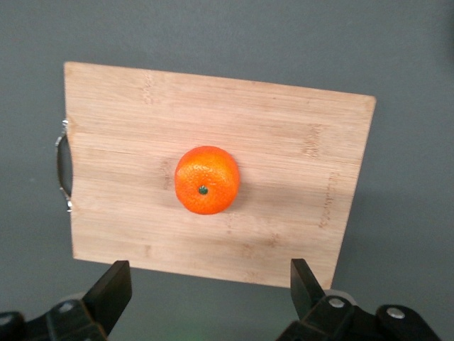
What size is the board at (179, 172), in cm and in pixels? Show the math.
True size ≈ 32.5 cm
Endpoints: (72, 160), (353, 194)
Apparent size = √((353 − 72)² + (194 − 160)²) = 283 px
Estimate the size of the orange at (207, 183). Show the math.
True size ≈ 7.1 cm
Endpoints: (207, 145), (207, 214)
Apparent size = 214 − 145 = 69 px
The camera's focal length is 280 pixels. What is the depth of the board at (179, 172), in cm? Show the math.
Distance from the camera = focal length × true size / apparent size = 280 × 32.5 / 283 = 32.2 cm
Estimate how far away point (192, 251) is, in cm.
33.9
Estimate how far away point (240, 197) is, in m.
0.318
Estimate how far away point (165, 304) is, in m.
0.375
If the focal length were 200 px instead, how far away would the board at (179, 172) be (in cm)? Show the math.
Distance from the camera = focal length × true size / apparent size = 200 × 32.5 / 283 = 23.0 cm
